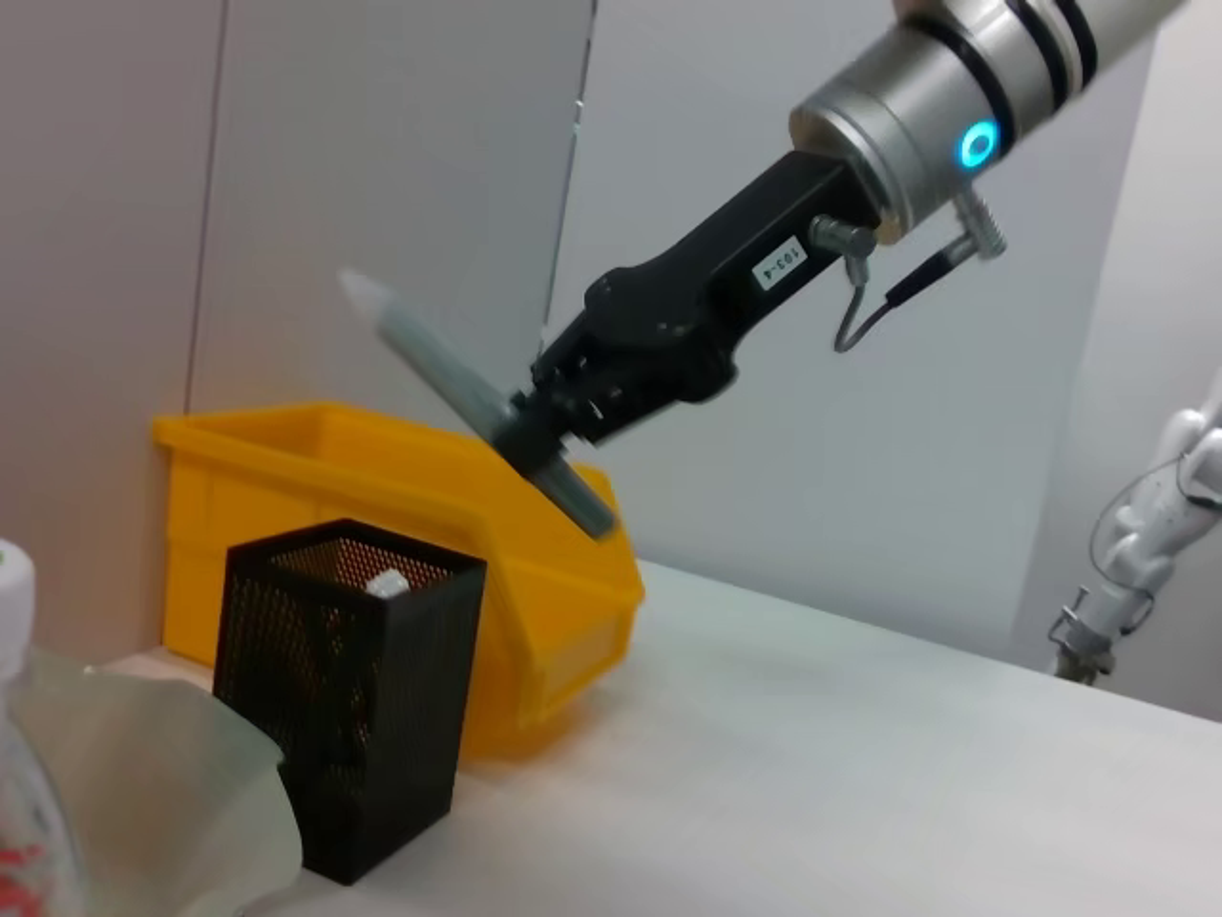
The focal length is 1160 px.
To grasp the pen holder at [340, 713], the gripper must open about 9.7 centimeters.
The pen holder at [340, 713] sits 41.2 centimeters from the camera.
